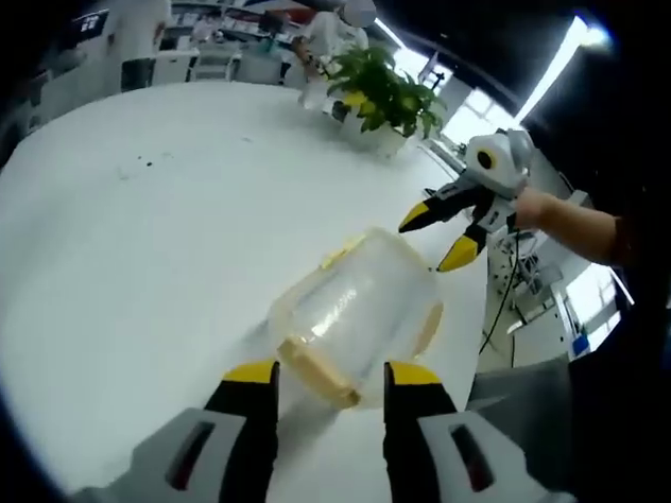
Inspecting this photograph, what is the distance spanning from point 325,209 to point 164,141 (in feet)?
1.098

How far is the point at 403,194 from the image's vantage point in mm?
560

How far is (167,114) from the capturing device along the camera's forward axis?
1.131 feet

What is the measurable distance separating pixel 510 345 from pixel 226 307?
130.28 inches

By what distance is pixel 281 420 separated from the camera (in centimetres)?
14.4

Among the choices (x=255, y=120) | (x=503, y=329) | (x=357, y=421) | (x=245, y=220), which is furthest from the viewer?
(x=503, y=329)

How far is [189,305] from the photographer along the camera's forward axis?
0.560ft

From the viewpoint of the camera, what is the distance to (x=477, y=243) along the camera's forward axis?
20.1cm

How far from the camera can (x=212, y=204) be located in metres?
0.256

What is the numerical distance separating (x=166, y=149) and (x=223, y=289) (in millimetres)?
294

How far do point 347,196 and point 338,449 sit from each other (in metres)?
0.389

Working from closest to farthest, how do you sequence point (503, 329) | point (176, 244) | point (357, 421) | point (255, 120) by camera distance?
1. point (357, 421)
2. point (176, 244)
3. point (255, 120)
4. point (503, 329)

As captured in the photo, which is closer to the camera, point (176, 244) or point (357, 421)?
point (357, 421)

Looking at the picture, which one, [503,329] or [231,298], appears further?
[503,329]

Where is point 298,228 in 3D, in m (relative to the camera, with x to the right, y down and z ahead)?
(-0.049, -0.031, 0.299)

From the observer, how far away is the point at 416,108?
1.624 ft

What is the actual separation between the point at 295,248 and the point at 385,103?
50.4cm

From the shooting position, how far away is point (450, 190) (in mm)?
263

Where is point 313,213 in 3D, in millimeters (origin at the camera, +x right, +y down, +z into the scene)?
(-33, -57, 334)

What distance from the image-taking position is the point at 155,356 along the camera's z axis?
0.414 ft

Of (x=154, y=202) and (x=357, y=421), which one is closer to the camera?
(x=357, y=421)

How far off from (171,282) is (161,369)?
85 millimetres

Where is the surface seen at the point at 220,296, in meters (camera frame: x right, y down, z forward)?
(-0.110, 0.042, 0.192)
